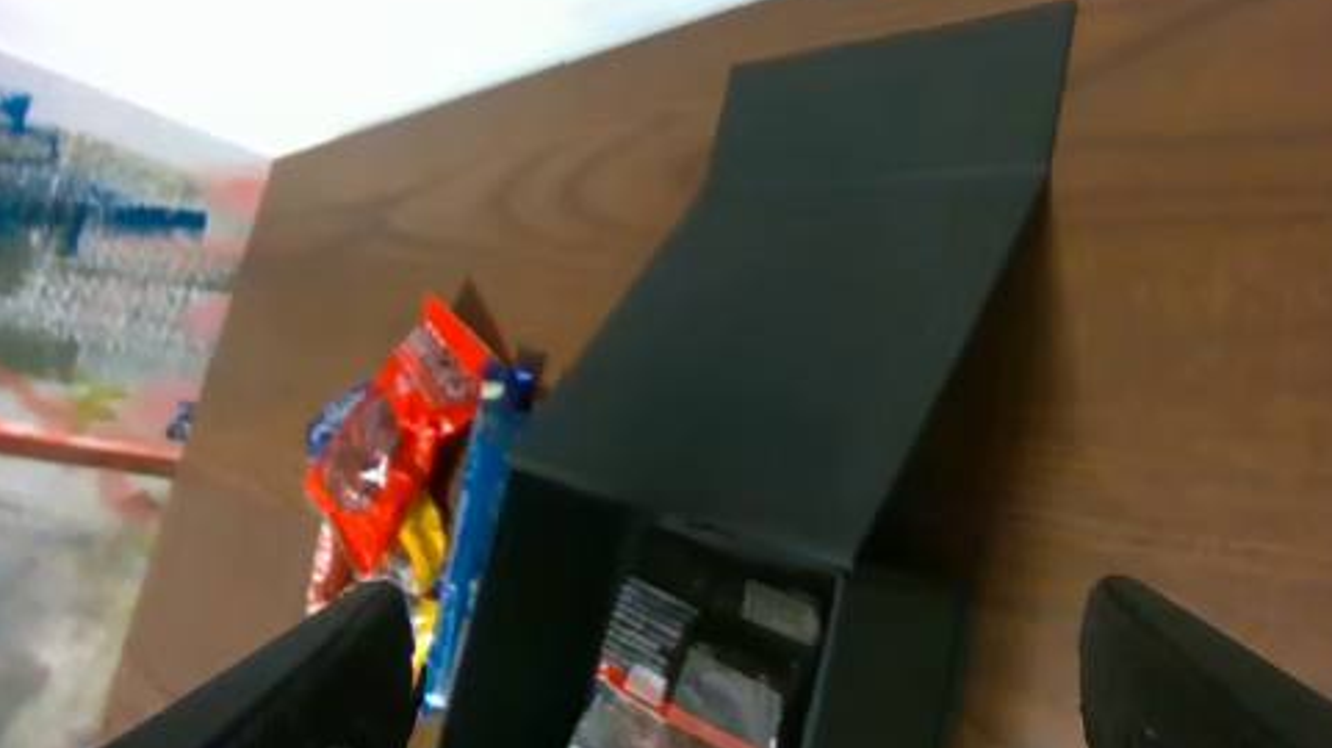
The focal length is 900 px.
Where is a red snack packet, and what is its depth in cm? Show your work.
Pixel: (414, 411)
Edges: (336, 528), (465, 328)
Span in the image = √((465 - 336)² + (528 - 328)²) = 238 px
Actual span ≈ 15.8 cm
Depth = focal length × actual span / span in the image = 900 × 15.8 / 238 = 59.7 cm
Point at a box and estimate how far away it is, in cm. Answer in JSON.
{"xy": [732, 419], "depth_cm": 35.3}
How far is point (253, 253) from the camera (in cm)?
98.1
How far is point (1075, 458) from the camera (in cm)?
32.1
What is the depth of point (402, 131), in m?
0.802
